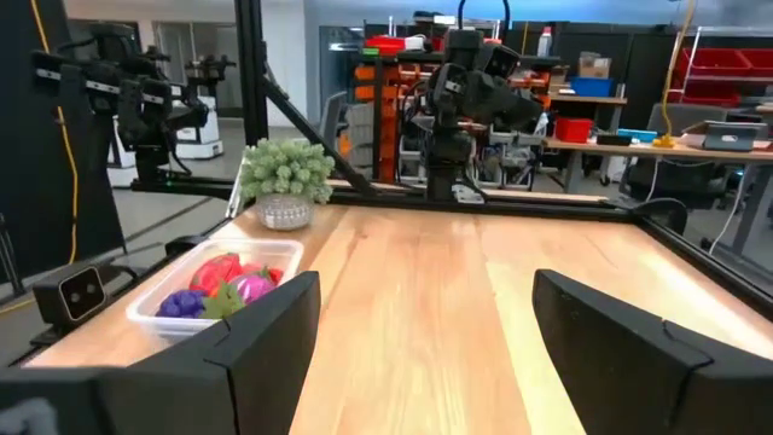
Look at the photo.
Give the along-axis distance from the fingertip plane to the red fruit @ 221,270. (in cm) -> 25.6 centimeters
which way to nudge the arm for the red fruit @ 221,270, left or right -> left
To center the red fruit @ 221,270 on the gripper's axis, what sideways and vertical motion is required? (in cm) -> left: 18.1 centimeters and down: 13.1 centimeters
